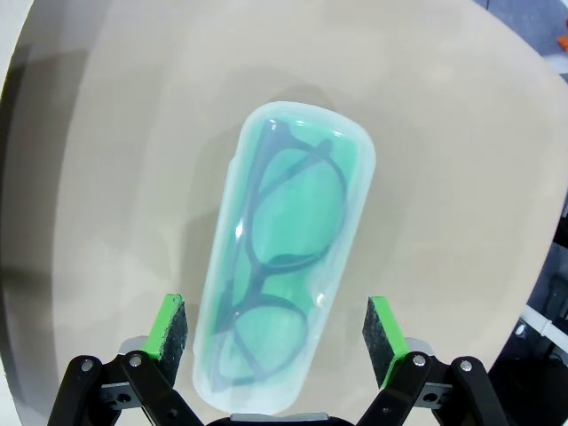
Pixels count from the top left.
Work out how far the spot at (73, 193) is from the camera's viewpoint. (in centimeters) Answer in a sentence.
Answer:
The distance between the lens and the spot at (73, 193) is 14.8 centimeters.
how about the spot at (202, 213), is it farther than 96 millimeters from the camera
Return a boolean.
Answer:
True
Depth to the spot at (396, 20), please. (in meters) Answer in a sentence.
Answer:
The estimated depth of the spot at (396, 20) from the camera is 0.145 meters.
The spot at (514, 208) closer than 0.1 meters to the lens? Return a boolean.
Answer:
False
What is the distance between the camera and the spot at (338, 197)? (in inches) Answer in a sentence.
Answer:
The distance between the lens and the spot at (338, 197) is 6.0 inches.
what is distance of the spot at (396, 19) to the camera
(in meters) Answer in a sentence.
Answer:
Measured from the camera, the spot at (396, 19) is 0.145 meters away.
